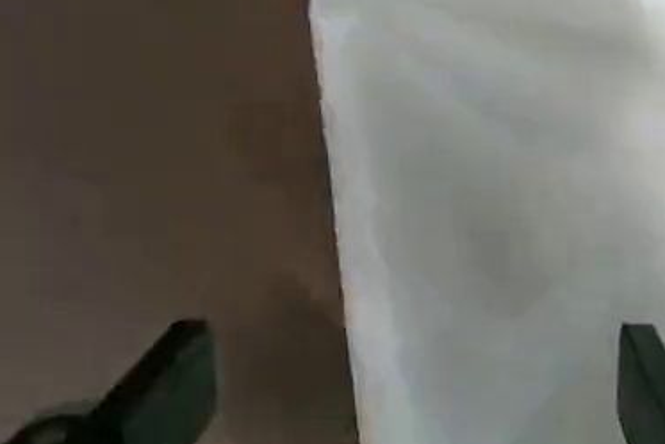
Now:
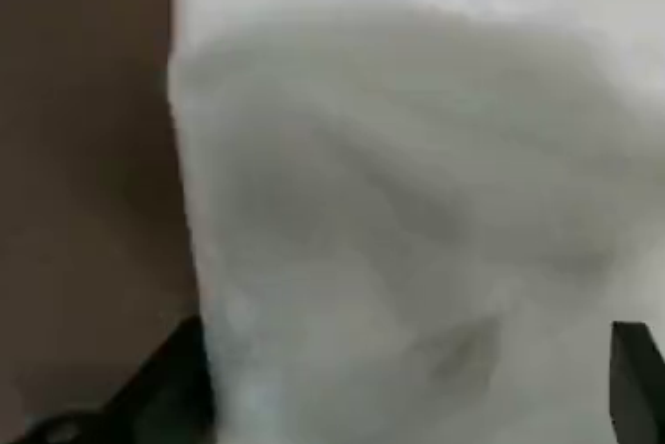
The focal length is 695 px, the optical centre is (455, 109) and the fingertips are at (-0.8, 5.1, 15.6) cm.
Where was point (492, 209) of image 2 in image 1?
[553, 109]
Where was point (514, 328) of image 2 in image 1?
[571, 224]
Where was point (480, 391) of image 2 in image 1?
[547, 284]
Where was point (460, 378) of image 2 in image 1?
[532, 269]
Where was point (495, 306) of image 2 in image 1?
[555, 202]
